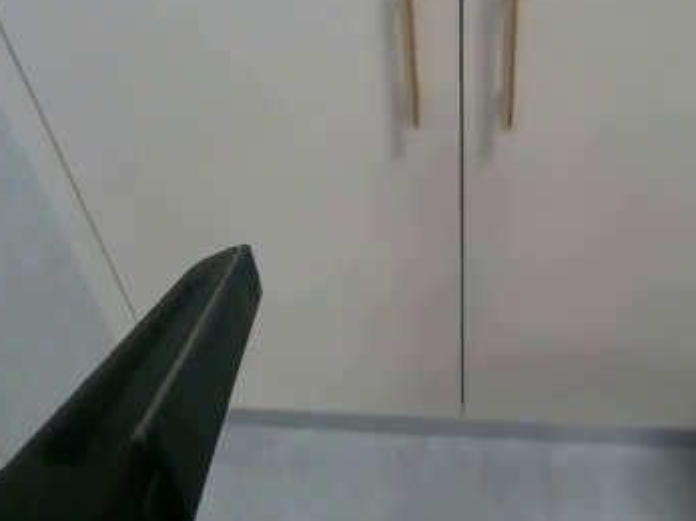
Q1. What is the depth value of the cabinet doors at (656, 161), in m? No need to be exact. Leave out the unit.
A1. 0.57

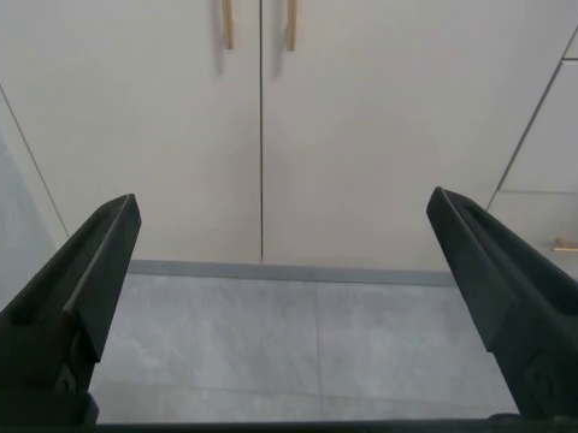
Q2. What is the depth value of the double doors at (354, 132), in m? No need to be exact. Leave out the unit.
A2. 0.62

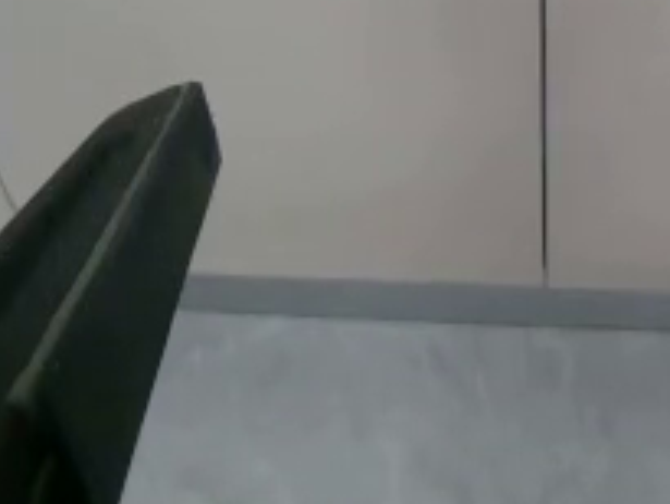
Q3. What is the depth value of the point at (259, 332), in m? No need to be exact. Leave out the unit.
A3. 0.96

